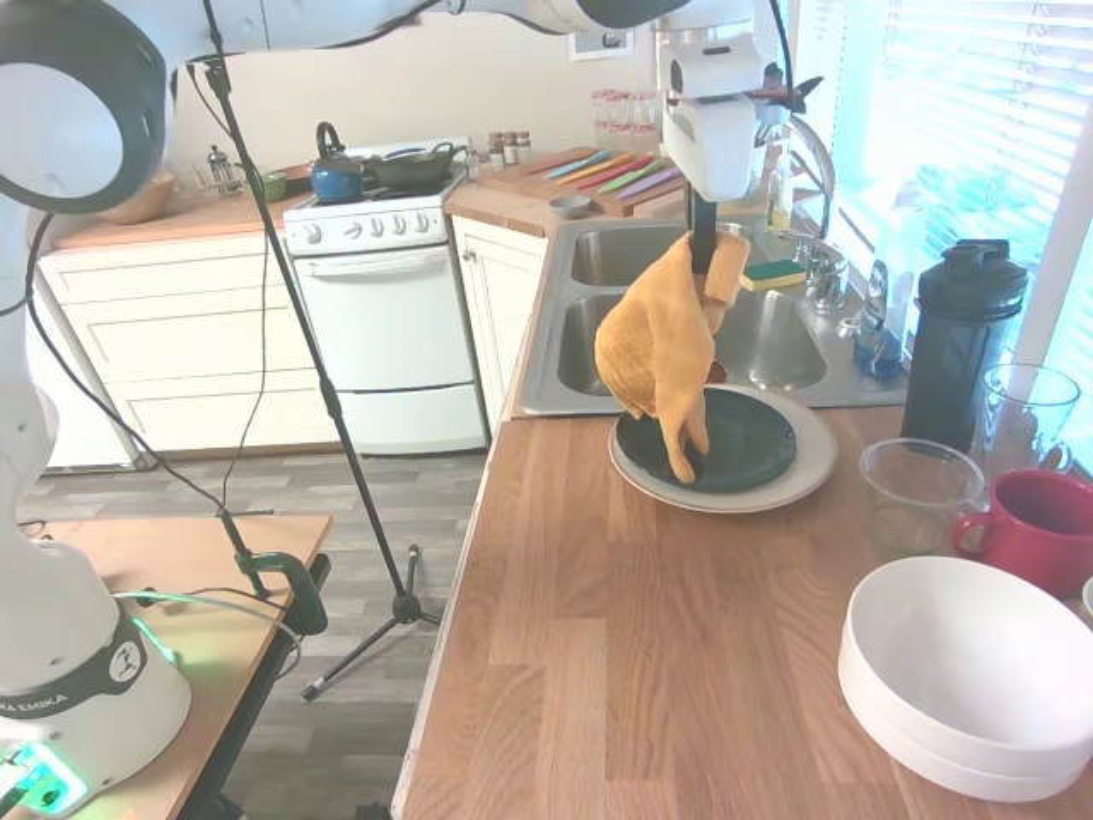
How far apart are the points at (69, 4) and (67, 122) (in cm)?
6.7
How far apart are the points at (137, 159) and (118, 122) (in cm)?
2.2
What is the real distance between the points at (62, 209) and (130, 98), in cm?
7.6
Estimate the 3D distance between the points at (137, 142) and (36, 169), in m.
0.053
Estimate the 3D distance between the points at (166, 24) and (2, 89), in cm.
10.3
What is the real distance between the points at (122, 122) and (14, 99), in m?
0.047
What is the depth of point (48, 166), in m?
0.365
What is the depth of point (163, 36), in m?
0.406
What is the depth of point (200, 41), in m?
0.424
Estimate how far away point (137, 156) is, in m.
0.389
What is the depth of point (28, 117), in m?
0.350
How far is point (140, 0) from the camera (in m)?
0.390
